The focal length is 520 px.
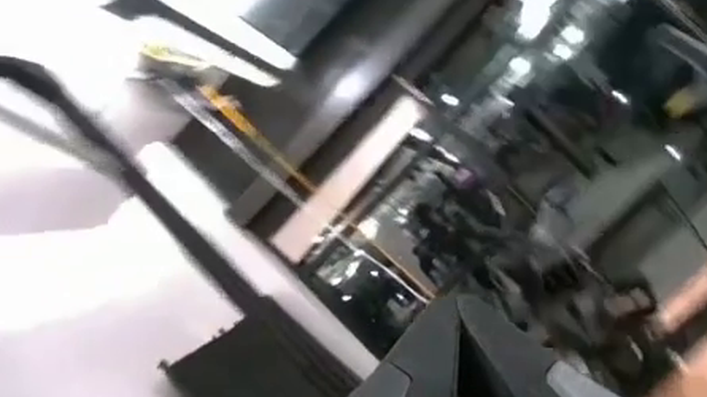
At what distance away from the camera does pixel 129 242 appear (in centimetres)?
390.3

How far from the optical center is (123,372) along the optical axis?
3215 mm

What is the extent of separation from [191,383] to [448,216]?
2.11 m

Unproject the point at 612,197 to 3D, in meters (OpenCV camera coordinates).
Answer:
(0.646, -0.003, 1.224)

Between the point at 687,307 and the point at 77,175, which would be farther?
the point at 77,175

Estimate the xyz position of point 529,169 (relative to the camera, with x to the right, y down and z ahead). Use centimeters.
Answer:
(131.8, -21.9, 373.7)

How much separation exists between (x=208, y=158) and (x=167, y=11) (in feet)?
7.92

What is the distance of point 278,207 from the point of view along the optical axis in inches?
164.60

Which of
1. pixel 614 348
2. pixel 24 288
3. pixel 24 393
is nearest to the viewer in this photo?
pixel 614 348

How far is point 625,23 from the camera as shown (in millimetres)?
3594

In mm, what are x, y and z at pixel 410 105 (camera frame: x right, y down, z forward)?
(441, -693, 3891)

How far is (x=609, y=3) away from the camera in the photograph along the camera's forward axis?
3.61 m

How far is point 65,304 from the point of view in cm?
332.2

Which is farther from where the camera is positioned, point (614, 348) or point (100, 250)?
point (100, 250)

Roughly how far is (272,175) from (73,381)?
6.224ft

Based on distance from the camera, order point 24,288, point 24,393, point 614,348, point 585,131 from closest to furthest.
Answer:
point 614,348, point 24,393, point 24,288, point 585,131

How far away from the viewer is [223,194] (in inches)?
168.79

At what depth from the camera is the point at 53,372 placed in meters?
3.00

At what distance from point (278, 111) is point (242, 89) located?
1.130 feet

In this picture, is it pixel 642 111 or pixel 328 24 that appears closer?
pixel 642 111

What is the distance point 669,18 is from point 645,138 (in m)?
0.86

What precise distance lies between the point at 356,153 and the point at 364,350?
1505mm

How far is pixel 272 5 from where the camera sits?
355.5cm
